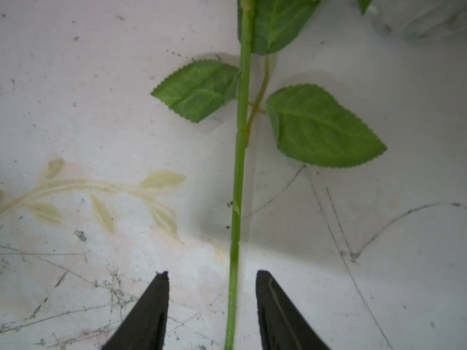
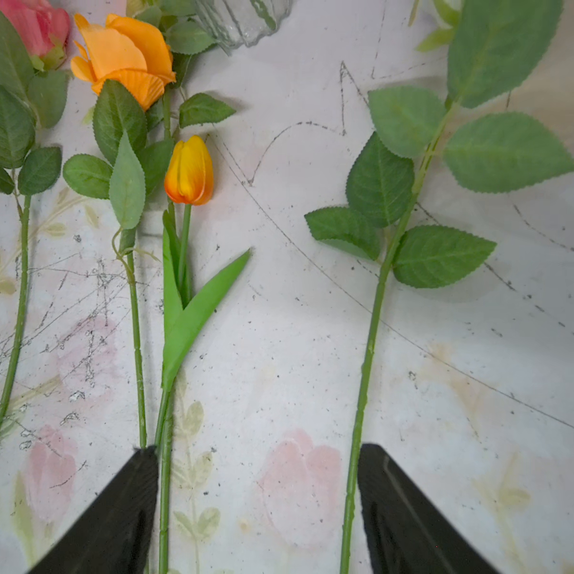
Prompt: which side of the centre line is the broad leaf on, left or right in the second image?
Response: right

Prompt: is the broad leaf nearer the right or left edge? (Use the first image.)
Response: right

